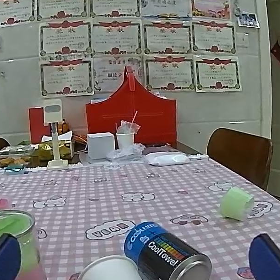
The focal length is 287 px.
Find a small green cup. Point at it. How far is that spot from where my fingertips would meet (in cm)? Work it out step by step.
Where the fingertips would meet: pixel (135, 235), depth ≈ 12.9 cm
Small green cup: pixel (236, 204), depth ≈ 49.8 cm
Ahead = object depth − fingertip depth = 49.8 − 12.9 = 36.9 cm
Right of the fingertips ≈ 18.9 cm
Down from the fingertips ≈ 5.3 cm
Distance = √(ahead² + right² + down²) = √(36.9² + 18.9² + 5.3²) = 41.8 cm
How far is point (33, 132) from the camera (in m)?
1.291
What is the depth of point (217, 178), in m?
0.783
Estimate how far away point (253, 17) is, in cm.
147.4
